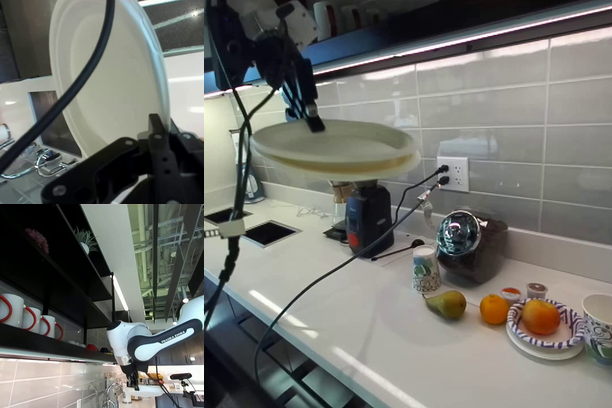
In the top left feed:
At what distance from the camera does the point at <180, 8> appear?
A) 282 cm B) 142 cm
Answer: B) 142 cm
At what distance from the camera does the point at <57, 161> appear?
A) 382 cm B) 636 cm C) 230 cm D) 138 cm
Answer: D) 138 cm
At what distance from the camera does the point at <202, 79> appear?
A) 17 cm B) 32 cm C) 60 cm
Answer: C) 60 cm
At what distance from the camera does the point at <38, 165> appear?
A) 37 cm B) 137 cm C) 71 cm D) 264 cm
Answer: B) 137 cm
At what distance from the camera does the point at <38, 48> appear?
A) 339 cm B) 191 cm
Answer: A) 339 cm
